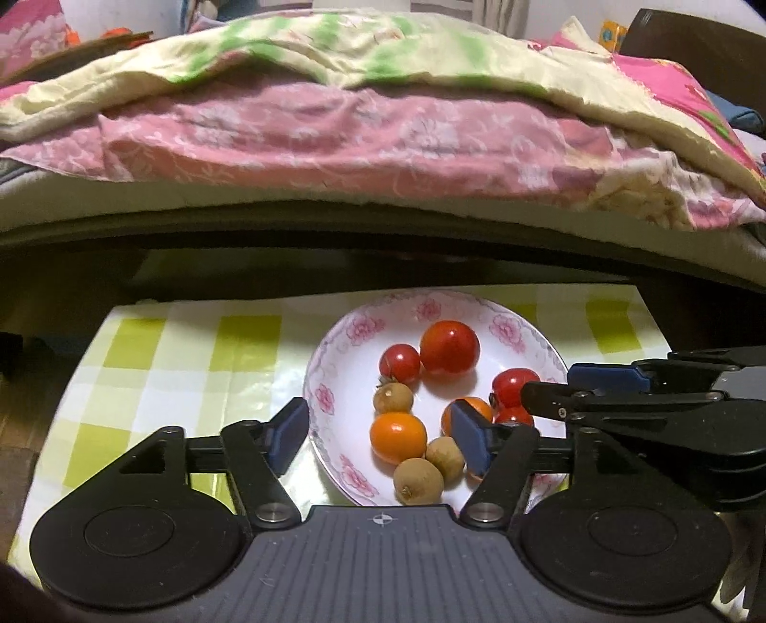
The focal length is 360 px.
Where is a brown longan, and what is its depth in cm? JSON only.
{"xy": [394, 398], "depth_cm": 21.9}
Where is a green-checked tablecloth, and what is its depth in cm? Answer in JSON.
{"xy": [158, 364], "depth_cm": 25.1}
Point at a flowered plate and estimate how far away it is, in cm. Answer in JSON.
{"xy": [331, 355], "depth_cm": 23.9}
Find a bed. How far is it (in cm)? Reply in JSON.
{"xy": [335, 144], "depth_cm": 22.3}
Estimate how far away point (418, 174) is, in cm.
21.6
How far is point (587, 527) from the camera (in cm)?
5.0
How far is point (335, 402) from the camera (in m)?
0.228
